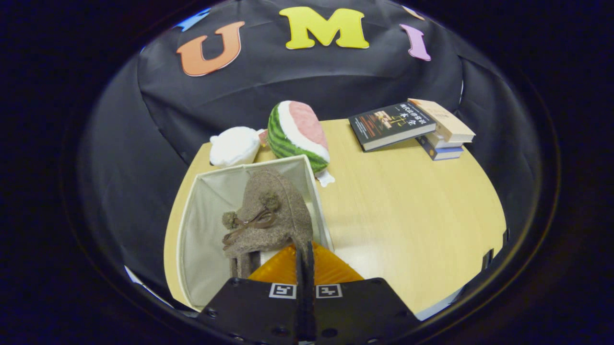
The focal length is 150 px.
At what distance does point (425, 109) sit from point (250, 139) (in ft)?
2.033

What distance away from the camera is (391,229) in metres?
0.275

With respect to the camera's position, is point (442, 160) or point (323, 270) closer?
point (323, 270)

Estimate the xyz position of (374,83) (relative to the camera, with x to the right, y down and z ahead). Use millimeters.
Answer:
(294, -491, 547)

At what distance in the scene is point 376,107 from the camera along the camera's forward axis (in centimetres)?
65.5

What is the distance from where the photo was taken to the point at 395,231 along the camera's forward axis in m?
0.270

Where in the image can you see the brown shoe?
[271, 218]

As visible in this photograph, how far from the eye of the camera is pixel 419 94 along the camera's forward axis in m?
0.580

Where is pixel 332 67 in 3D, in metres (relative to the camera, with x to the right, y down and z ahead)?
(0.088, -0.517, 0.485)

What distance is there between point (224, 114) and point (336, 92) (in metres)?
0.526

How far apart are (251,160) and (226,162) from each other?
7.4 cm

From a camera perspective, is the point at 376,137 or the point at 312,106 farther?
the point at 312,106

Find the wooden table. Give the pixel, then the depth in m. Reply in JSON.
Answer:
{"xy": [412, 215], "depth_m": 0.286}

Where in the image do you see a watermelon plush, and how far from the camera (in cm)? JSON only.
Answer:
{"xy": [297, 134], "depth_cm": 33.5}

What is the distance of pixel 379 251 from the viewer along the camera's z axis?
0.247m

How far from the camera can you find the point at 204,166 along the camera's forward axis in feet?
1.663

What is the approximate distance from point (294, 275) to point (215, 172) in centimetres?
21.9

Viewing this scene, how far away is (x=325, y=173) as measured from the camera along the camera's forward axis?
1.312 ft

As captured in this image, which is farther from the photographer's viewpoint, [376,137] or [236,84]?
[236,84]

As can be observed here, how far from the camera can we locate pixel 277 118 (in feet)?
1.178

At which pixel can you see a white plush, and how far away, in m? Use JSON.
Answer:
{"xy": [234, 146], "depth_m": 0.378}

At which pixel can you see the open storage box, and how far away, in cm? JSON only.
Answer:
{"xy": [206, 230], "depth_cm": 19.9}
